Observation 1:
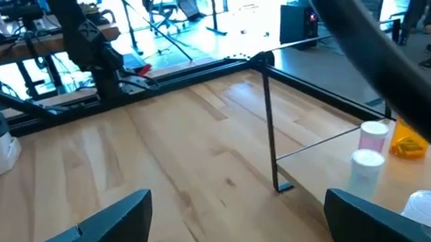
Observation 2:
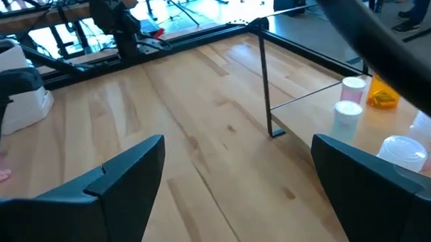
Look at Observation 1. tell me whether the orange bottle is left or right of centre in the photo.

Right

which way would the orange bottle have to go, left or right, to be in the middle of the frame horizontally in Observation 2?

Left

